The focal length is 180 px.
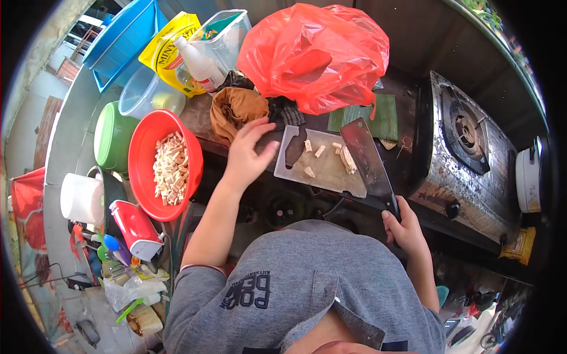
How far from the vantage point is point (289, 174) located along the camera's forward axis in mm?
449

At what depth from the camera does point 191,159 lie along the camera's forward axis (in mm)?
398

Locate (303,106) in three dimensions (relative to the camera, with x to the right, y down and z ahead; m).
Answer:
(0.043, -0.118, 0.269)

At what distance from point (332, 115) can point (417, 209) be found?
1.121ft

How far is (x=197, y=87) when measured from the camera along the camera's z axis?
51.1 cm

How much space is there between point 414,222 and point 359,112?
318mm

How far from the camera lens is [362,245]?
0.769 feet

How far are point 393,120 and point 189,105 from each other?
65.9 centimetres

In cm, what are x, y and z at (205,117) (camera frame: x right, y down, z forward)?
(-22.9, -20.5, 53.4)

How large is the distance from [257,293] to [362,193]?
0.34m

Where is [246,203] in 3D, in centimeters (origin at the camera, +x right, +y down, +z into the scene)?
(-23.7, 18.1, 141.0)

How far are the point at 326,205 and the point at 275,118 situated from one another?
909 mm

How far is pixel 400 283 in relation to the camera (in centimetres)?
18.4

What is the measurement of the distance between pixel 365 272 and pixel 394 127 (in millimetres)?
382

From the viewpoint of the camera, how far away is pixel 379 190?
312 millimetres

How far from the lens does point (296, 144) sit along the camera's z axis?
460mm

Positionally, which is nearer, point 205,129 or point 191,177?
point 191,177

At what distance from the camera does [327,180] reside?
0.43 meters

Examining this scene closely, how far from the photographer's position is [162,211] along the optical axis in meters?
0.49
